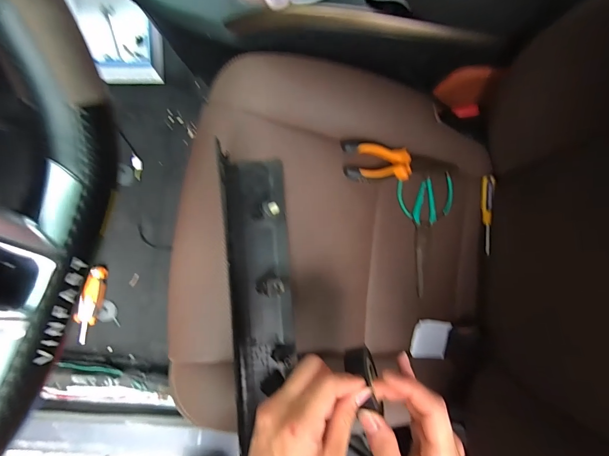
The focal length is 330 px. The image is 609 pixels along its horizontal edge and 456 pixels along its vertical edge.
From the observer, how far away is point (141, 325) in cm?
72.6

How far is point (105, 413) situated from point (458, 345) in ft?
2.295

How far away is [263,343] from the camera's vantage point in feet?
1.334

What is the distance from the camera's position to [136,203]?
72.1cm

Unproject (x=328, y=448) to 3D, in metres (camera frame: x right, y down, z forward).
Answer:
(0.018, 0.161, 0.240)

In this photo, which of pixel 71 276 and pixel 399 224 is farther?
pixel 399 224

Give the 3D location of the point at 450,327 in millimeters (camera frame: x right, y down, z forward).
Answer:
(238, 163, 533)

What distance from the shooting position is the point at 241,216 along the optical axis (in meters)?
0.414

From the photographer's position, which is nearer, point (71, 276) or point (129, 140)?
point (71, 276)

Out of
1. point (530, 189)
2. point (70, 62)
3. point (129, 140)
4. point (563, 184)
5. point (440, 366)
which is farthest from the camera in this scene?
point (129, 140)

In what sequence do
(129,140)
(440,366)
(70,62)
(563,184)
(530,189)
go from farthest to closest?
(129,140) > (440,366) > (530,189) > (563,184) > (70,62)

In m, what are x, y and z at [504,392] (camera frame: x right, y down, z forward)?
(0.267, 0.220, 0.437)

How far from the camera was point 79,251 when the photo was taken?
191mm

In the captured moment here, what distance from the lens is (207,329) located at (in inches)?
17.01

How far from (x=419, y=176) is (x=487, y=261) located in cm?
18.0

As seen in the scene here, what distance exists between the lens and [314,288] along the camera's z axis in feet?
1.448

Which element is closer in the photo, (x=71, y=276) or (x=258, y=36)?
(x=71, y=276)

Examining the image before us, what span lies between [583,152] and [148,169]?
0.756 meters

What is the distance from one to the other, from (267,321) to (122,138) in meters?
0.554

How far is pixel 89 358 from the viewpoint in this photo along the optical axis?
0.703 metres

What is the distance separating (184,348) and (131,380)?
0.334 m

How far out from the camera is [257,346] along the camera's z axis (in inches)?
15.89

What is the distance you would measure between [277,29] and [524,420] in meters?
0.571
